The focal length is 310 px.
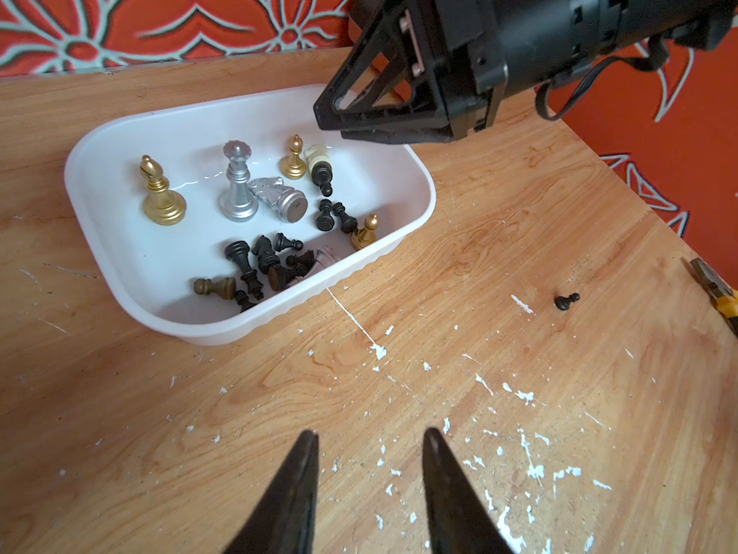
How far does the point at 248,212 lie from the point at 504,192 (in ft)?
1.06

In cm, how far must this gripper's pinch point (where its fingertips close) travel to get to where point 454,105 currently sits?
15.0

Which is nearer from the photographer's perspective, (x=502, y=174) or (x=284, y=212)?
(x=284, y=212)

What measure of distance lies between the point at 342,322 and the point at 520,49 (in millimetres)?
205

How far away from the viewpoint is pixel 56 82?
0.28m

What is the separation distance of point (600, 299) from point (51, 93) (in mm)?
600

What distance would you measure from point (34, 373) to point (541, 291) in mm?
433

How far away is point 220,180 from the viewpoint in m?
0.28

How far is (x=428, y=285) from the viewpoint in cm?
30.9

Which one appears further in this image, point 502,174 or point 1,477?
point 502,174

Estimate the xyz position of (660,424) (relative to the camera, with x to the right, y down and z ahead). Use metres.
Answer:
(0.298, 0.141, 0.321)

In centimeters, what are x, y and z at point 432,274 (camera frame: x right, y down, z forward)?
(6.5, -0.3, 31.6)

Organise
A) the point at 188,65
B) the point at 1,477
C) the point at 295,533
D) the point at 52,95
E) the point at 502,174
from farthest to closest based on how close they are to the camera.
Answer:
the point at 502,174 > the point at 188,65 > the point at 52,95 > the point at 1,477 > the point at 295,533

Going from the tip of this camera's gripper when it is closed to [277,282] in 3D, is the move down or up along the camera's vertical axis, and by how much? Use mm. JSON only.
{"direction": "up", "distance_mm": 44}

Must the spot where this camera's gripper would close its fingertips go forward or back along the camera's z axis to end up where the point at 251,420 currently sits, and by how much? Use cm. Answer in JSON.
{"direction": "forward", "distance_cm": 11.9}

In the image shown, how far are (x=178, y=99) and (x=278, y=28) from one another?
0.18m

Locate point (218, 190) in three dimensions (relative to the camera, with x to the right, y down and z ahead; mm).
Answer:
(-135, -73, 277)

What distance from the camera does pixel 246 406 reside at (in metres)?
0.22

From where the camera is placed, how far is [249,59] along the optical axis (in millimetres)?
372

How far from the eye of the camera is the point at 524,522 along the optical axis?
0.789ft

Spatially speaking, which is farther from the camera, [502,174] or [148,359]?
[502,174]

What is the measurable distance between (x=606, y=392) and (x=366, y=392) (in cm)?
25.4

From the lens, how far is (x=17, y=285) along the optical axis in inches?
8.16

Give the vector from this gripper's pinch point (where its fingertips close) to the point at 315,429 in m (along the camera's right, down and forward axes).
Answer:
(-0.038, 0.054, 0.128)

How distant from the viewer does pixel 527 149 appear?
477mm

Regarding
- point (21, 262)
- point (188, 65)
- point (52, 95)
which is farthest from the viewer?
point (188, 65)

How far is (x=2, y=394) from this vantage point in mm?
183
